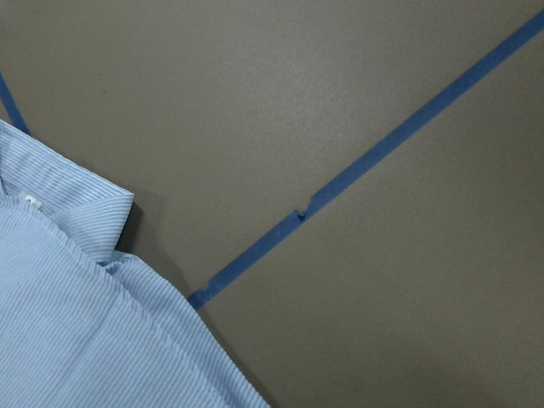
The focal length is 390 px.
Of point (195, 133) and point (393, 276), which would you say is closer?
point (393, 276)

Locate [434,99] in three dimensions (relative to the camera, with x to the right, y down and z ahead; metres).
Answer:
(0.097, -0.062, 0.237)

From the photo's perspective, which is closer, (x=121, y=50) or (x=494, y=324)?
(x=494, y=324)

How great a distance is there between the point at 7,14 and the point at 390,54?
0.373 metres

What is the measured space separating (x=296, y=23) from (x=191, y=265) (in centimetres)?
18.7

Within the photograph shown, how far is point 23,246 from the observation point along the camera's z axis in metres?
0.253

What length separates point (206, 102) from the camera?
28.2 cm

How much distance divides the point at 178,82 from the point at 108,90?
0.061m

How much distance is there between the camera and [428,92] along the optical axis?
0.785ft

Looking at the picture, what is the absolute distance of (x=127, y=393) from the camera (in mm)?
207

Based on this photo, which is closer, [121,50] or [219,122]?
[219,122]

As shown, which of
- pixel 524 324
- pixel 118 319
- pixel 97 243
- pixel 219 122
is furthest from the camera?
pixel 219 122

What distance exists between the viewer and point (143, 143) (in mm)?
284

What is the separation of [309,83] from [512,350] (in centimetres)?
19.1

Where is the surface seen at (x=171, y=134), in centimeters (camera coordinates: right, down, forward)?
(-7.2, -4.8, 28.0)

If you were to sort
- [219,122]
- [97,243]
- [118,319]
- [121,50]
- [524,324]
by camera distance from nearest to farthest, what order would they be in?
1. [524,324]
2. [118,319]
3. [97,243]
4. [219,122]
5. [121,50]

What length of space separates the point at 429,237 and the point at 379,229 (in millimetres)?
26

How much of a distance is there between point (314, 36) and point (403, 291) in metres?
0.182

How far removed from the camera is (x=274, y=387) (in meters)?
0.204

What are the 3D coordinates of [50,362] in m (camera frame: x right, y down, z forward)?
(-0.125, 0.090, 0.220)

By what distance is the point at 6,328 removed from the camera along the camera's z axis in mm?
235

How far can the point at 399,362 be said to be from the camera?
0.634 ft

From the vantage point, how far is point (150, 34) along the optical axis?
0.321 m
